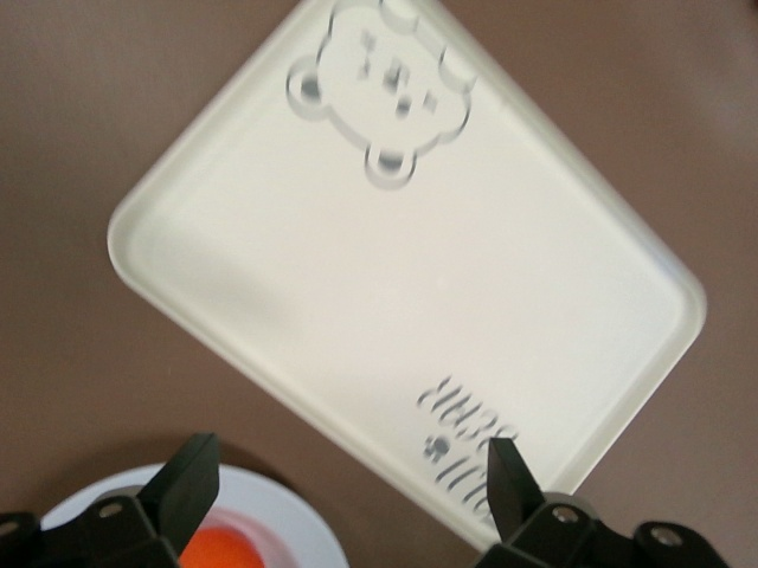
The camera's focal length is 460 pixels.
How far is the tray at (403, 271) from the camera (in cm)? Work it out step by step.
Actual span ~ 38.7 cm
Edge pixels: (219, 93), (629, 421)
Apparent span = sqrt((629 - 219)**2 + (421 - 93)**2) = 525 px
Distance from the camera = focal length * actual span / apparent span = 460 * 38.7 / 525 = 33.9 cm
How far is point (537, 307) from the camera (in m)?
0.34
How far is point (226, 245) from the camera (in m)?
0.30
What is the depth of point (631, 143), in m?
0.35
